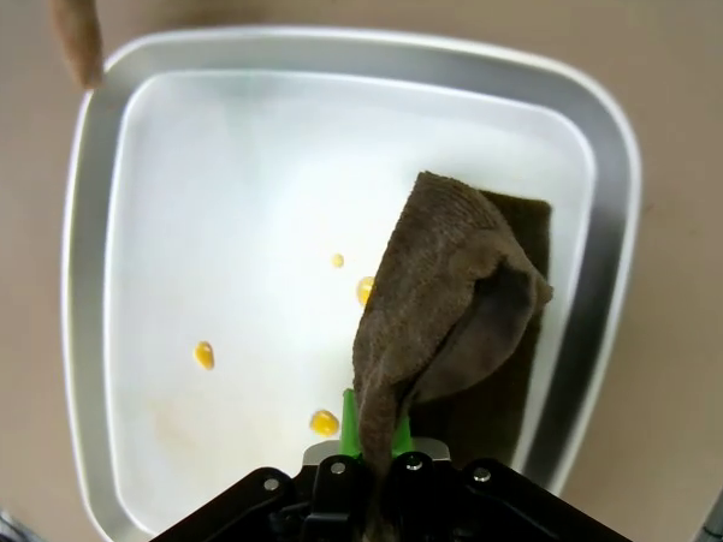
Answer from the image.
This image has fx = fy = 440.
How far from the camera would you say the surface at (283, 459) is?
24.0 centimeters
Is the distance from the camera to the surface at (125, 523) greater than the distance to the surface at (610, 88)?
Yes
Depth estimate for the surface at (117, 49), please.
23.2 centimeters
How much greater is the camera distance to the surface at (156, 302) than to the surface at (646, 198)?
5.3 centimeters
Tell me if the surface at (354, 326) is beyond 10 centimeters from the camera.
Yes
